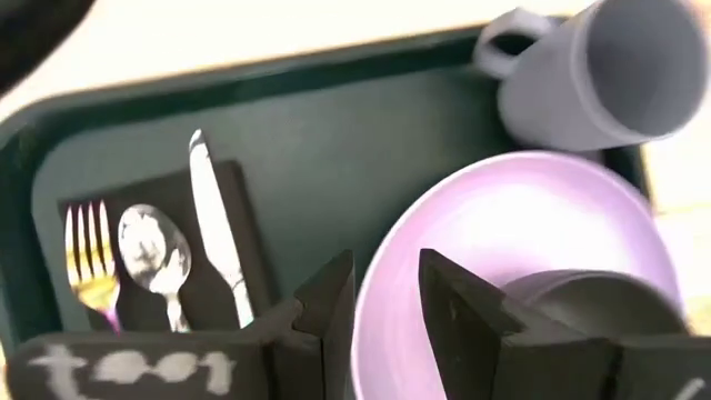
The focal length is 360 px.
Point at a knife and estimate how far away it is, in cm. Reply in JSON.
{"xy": [216, 232], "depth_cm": 24.4}
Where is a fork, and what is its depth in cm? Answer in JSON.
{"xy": [92, 277], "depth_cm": 23.1}
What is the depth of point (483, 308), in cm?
6.9
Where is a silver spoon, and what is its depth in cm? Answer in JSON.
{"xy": [153, 249], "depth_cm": 23.8}
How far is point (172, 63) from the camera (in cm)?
24.9
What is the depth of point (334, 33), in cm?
26.1
